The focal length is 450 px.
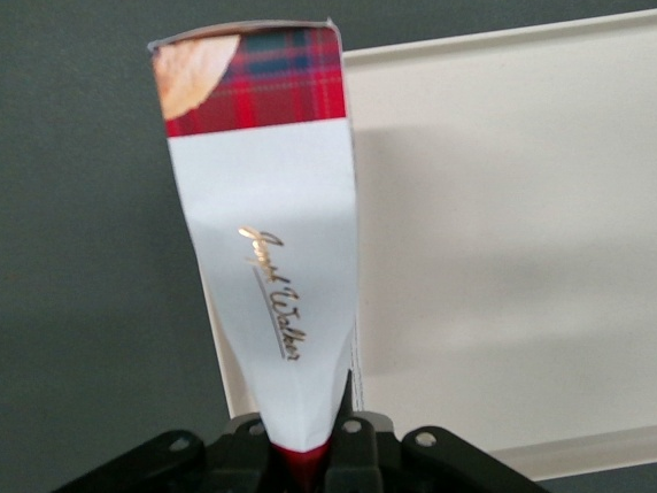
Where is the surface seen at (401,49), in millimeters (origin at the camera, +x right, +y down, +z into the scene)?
(40, -107, 240)

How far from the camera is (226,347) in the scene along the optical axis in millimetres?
275

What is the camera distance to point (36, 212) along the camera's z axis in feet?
0.86

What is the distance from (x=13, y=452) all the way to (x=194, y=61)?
1.030 ft

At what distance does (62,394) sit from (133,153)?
0.16 m

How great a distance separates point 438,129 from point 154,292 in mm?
193

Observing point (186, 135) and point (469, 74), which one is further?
point (469, 74)

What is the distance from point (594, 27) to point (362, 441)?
10.07 inches

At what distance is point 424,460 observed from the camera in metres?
0.10

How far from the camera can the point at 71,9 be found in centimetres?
24.3

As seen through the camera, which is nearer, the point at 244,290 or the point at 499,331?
the point at 244,290

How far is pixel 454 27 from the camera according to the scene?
24.4 cm

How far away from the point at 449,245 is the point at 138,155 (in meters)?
0.19

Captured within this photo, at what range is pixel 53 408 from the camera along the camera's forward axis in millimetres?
285

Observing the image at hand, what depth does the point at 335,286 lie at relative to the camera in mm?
103

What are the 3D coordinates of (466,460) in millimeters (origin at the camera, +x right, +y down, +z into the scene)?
(31, 48, 99)

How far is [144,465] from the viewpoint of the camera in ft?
0.34

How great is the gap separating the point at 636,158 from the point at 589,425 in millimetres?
175

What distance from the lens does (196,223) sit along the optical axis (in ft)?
0.32

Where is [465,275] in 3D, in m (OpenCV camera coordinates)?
(0.084, 0.017, 0.268)

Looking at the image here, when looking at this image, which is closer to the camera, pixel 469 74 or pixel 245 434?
pixel 245 434
